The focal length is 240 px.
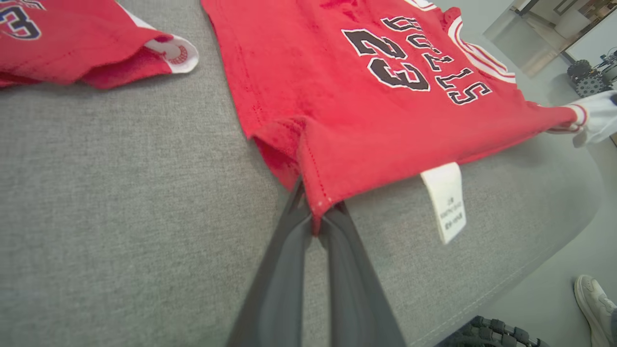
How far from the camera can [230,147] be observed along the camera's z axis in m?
0.145

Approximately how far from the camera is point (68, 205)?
104 mm

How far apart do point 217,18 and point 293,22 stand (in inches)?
2.63

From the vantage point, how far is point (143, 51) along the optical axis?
0.137 m

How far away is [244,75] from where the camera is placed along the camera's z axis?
0.561 feet

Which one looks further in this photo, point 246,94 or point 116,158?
point 246,94

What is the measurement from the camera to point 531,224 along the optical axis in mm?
238

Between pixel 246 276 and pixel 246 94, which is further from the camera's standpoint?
pixel 246 94

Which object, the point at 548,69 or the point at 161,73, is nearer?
the point at 161,73

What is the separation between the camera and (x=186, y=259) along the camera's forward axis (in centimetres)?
11.5

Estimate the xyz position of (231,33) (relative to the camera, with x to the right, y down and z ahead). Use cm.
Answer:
(-6.0, -10.7, 18.5)

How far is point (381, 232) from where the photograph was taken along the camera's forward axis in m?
0.161

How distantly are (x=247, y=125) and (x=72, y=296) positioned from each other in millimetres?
118

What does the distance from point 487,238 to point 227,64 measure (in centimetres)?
25.7

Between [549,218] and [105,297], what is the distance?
398mm

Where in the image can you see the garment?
(338, 105)

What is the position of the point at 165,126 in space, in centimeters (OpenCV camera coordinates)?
(-8.3, -2.4, 13.6)

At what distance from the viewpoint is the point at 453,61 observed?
272 millimetres
